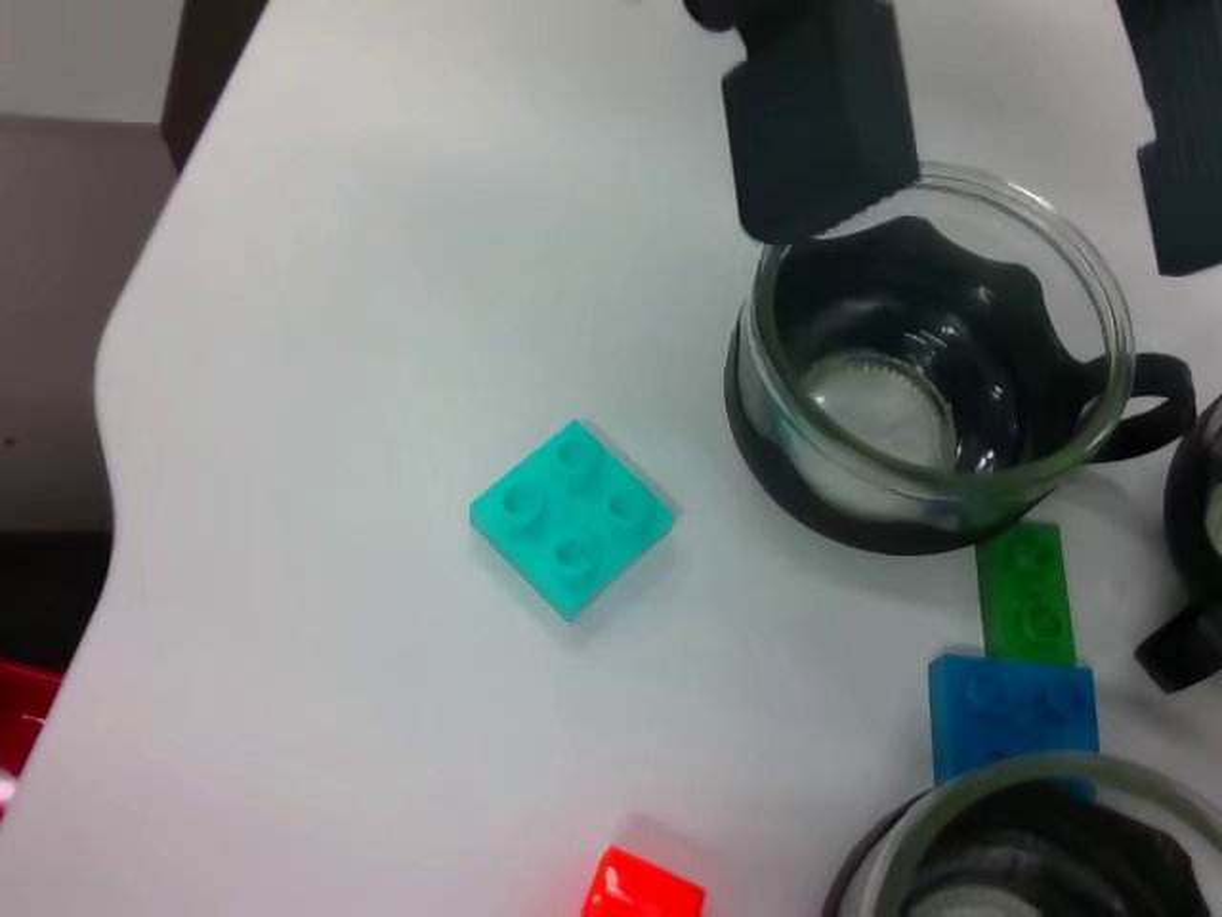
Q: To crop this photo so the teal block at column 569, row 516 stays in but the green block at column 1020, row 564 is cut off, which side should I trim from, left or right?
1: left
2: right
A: 2
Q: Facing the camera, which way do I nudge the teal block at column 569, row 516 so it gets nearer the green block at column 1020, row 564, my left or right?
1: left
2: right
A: 1
